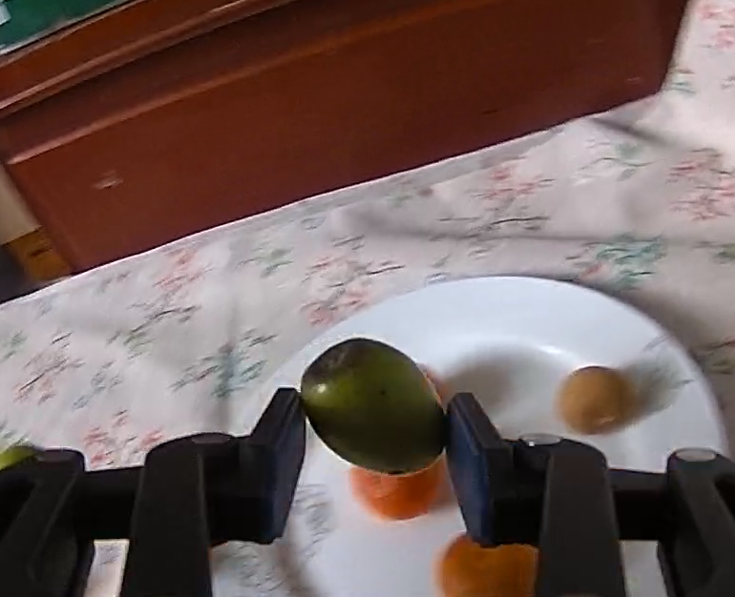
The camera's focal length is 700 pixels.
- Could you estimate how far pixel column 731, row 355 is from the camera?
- 27.3 centimetres
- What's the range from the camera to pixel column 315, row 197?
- 42.8 centimetres
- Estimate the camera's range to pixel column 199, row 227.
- 44.4 centimetres
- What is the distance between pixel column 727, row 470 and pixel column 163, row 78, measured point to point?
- 35.9 centimetres
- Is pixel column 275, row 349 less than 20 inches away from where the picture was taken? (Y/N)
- Y
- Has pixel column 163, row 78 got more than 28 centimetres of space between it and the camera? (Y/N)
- Y
